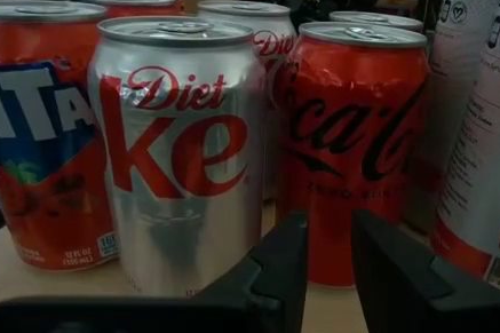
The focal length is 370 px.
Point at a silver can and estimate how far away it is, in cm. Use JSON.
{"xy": [175, 72], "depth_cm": 11.3}
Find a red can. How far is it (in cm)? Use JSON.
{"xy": [354, 73], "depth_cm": 13.8}
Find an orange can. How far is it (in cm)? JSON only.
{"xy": [23, 40], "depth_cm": 13.0}
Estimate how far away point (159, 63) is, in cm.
11.3
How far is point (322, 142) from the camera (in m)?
0.15
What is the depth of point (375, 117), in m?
0.14
